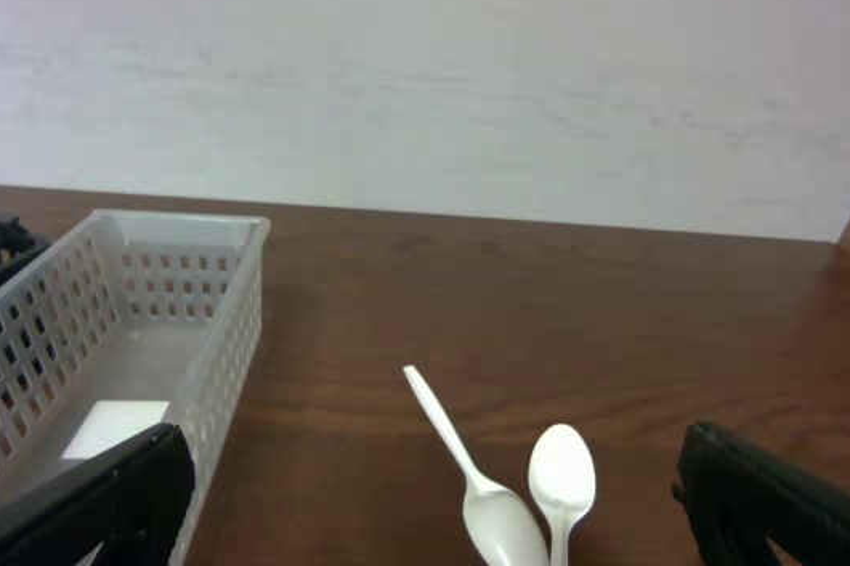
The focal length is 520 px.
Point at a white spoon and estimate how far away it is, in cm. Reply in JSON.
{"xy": [563, 485], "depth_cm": 28.8}
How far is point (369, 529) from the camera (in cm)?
26.8
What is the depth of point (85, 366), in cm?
34.4
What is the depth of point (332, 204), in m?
0.619
